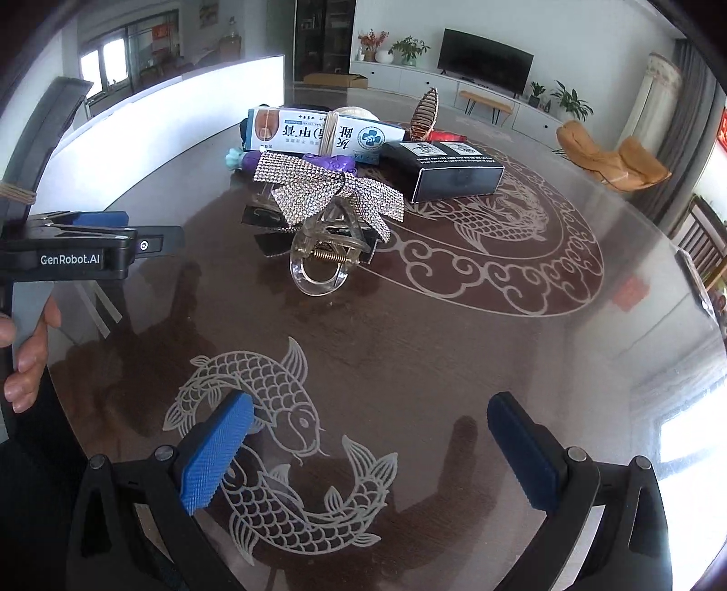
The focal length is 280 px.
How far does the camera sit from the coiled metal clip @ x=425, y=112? 25 cm
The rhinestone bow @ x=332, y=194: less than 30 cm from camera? yes
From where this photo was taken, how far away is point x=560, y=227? 22 cm
